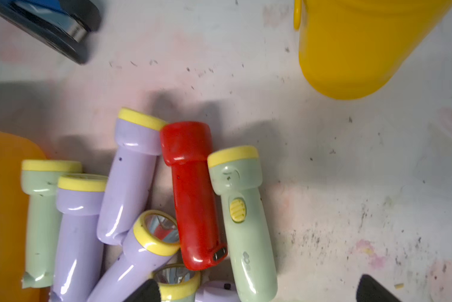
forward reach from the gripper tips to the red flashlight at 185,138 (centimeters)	10.7
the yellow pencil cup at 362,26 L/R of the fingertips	right
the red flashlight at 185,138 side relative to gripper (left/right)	left
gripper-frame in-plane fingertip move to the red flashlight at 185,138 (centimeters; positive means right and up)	[-6.0, 3.2]
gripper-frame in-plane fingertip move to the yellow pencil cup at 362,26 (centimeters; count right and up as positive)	[5.7, 10.4]
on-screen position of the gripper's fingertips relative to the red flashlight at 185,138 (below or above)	below
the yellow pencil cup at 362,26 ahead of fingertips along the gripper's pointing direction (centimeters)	6.5
